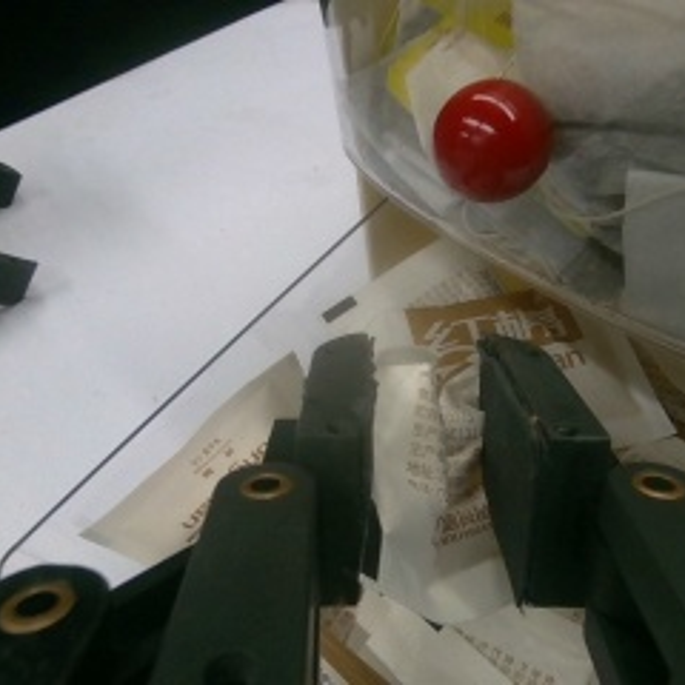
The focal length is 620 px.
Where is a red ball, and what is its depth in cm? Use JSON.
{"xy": [492, 141], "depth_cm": 8.6}
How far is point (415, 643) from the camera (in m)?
0.126
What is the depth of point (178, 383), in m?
0.245
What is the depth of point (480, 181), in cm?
8.9
